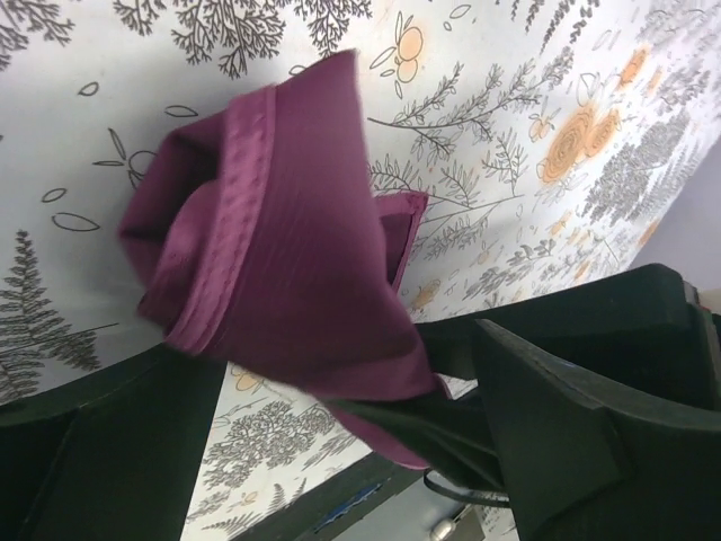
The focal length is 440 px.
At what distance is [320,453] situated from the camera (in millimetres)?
269

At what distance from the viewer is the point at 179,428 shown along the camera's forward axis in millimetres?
110

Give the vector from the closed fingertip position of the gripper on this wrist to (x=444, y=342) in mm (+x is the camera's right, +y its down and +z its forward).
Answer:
(36, 8, 18)

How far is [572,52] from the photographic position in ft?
0.641

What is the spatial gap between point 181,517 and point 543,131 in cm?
22.0

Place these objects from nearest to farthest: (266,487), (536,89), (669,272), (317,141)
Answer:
(317,141)
(669,272)
(536,89)
(266,487)

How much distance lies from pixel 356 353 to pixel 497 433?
4.5cm

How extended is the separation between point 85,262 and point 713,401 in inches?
6.71

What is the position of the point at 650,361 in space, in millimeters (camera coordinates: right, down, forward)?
(94, 27, 138)

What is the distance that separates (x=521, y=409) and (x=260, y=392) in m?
0.118

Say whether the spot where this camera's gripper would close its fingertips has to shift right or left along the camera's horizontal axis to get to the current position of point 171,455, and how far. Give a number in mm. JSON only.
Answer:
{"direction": "left", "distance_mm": 42}

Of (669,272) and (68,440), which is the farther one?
(669,272)

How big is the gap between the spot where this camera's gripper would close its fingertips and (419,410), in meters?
0.039

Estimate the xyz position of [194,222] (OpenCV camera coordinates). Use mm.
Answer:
(-32, -10, 89)

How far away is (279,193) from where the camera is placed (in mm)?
90

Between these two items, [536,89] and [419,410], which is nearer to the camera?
[419,410]

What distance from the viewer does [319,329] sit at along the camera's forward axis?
110mm

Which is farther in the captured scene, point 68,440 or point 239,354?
point 239,354

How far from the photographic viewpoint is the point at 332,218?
0.311 feet

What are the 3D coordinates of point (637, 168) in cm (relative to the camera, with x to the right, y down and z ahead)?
(23.1, -8.6, 35.4)

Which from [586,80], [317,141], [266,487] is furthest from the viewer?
[266,487]

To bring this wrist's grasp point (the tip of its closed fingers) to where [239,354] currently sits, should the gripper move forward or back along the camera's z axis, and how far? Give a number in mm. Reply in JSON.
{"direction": "back", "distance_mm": 42}

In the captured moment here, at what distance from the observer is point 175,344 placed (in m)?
0.098

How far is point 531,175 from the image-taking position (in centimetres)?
23.9

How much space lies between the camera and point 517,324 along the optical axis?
0.523 feet

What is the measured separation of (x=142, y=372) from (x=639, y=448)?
92 millimetres
